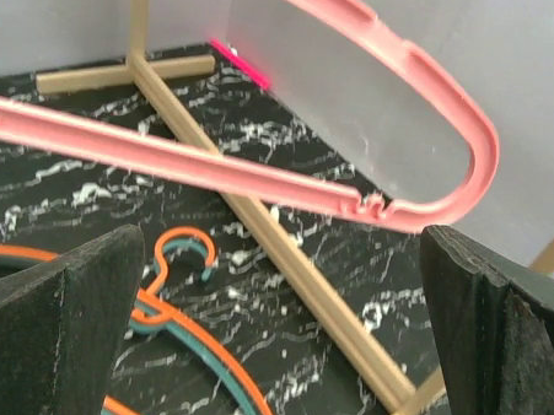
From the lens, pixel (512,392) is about 9 cm away.
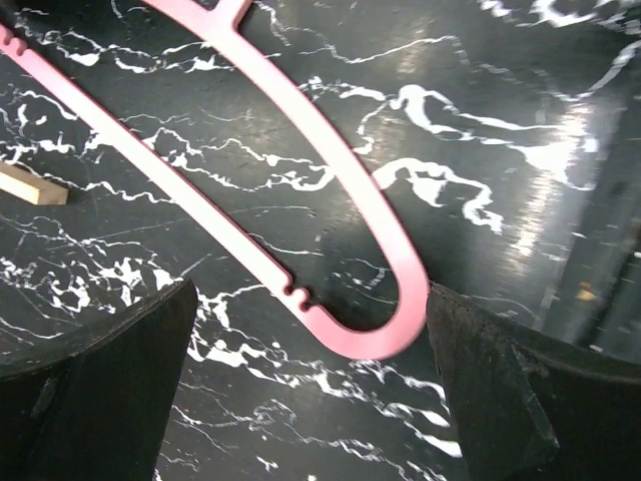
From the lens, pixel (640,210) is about 20 cm away.
